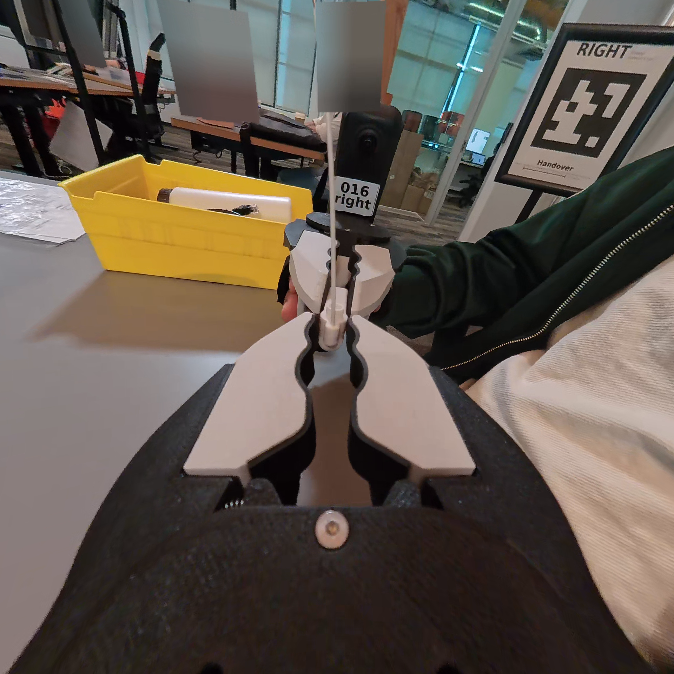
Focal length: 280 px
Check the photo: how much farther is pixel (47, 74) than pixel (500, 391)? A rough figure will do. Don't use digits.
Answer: two hundred ten centimetres
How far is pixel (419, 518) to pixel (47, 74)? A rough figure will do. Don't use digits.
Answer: four hundred ten centimetres
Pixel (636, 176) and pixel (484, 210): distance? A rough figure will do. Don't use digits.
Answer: two hundred eighty-six centimetres
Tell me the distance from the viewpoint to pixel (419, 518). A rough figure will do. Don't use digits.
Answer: five centimetres
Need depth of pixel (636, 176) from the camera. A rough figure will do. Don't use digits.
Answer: thirty centimetres
